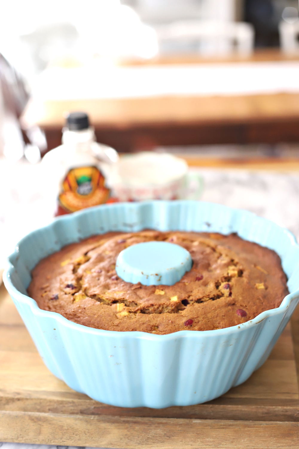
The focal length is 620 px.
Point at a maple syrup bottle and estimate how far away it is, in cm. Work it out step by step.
Pixel: (79, 167)
Edges: (78, 210), (80, 112)
Size in the image = √((80 − 78)² + (210 − 112)²) = 98 px
Physical size ≈ 13.4 cm
Distance = focal length × physical size ÷ size in the image = 620 × 13.4 ÷ 98 = 84.8 cm
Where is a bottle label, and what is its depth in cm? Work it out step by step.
Pixel: (83, 189)
Edges: (59, 202), (104, 177)
Size in the image = √((104 − 59)² + (202 − 177)²) = 51 px
Physical size ≈ 7.0 cm
Distance = focal length × physical size ÷ size in the image = 620 × 7.0 ÷ 51 = 85.1 cm
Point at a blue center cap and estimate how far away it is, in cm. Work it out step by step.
Pixel: (153, 263)
Edges: (116, 265), (191, 261)
Size in the image = √((191 − 116)² + (265 − 261)²) = 75 px
Physical size ≈ 8.0 cm
Distance = focal length × physical size ÷ size in the image = 620 × 8.0 ÷ 75 = 66.1 cm
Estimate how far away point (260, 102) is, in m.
1.25
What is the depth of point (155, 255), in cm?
66.5
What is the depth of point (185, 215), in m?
0.78
